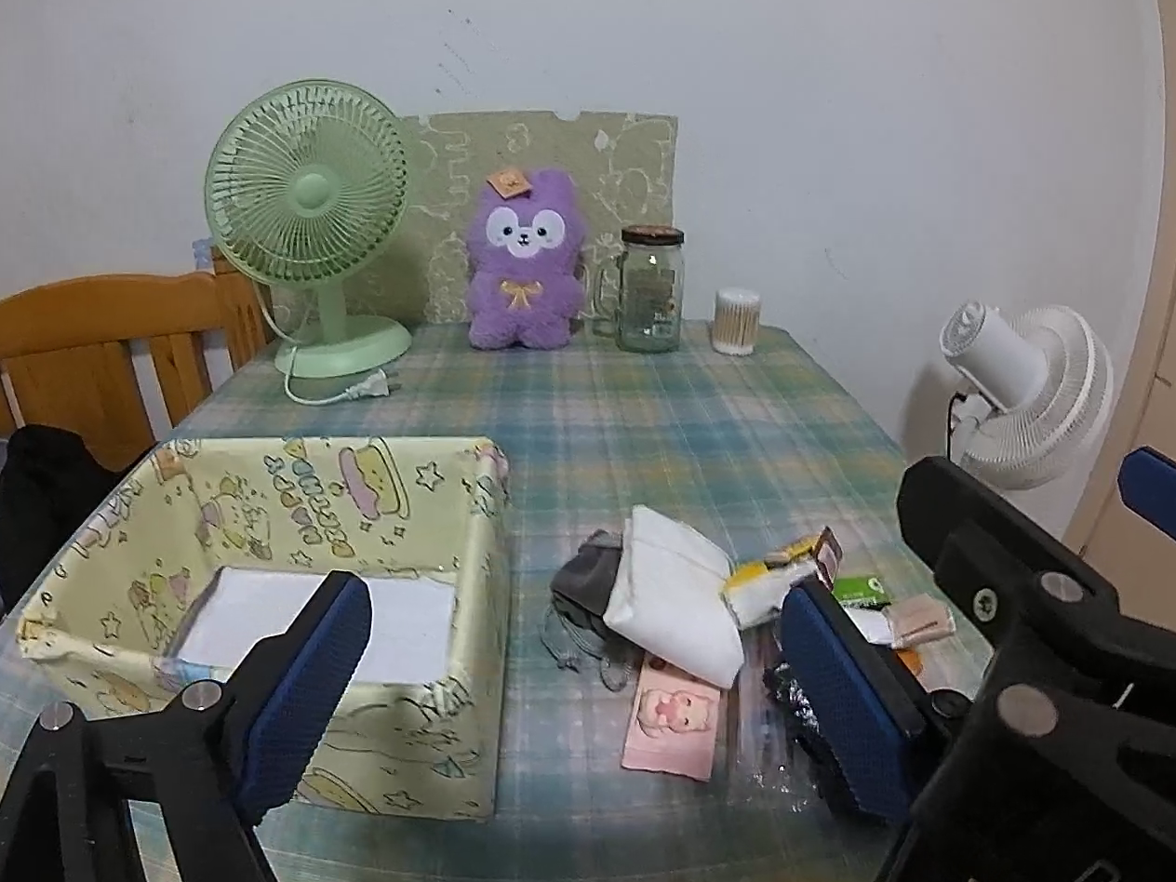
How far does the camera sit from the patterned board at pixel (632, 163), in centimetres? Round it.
Depth: 67 centimetres.
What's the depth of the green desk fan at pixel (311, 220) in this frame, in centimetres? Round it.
About 48 centimetres from the camera.
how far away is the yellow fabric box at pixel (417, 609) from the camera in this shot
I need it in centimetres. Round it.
Looks like 29 centimetres.
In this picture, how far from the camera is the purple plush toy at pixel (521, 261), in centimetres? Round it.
It's about 63 centimetres away.
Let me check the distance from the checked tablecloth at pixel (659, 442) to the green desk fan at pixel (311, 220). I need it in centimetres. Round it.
Roughly 38 centimetres in a straight line.
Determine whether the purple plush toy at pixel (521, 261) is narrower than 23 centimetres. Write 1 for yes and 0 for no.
1
